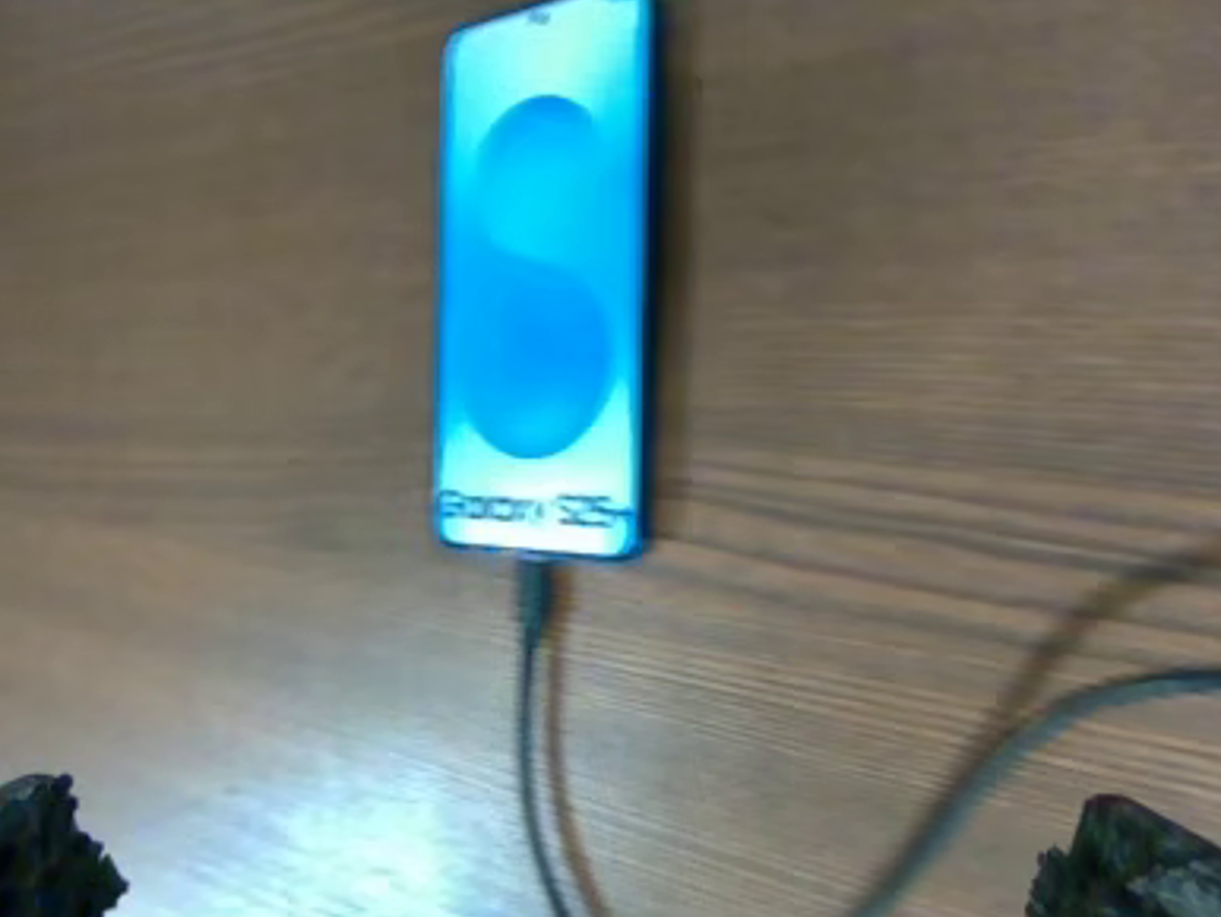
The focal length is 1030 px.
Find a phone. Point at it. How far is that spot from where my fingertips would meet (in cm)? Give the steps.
Where the fingertips would meet: pixel (580, 838), depth ~ 9.5 cm
Phone: pixel (545, 213), depth ~ 29.3 cm
Forward = object depth - fingertip depth = 29.3 - 9.5 = 19.8 cm
Right of the fingertips ~ -1.0 cm
Down from the fingertips ~ -10.6 cm
Distance = sqrt(forward**2 + right**2 + down**2) = sqrt(19.8**2 + (-1.0)**2 + (-10.6)**2) = 22.5 cm
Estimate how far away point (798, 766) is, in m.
0.256
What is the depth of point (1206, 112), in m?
0.209
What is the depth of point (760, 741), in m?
0.262
